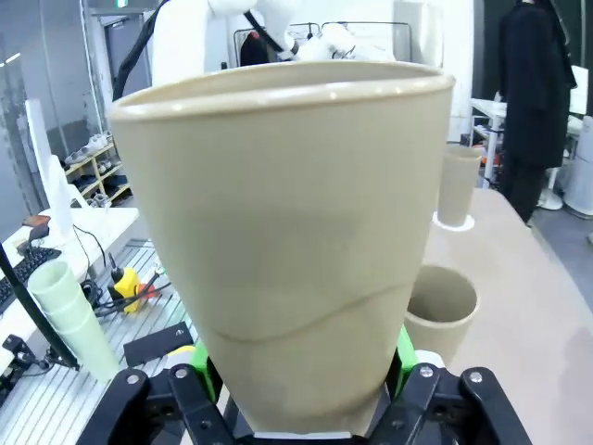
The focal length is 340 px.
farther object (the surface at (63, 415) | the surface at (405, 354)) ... The surface at (63, 415).
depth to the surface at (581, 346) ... 37 centimetres.
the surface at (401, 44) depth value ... 372 centimetres.
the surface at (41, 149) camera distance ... 64 centimetres.
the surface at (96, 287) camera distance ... 71 centimetres.
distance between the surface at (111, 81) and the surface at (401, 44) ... 384 centimetres.
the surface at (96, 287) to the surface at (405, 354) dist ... 81 centimetres.
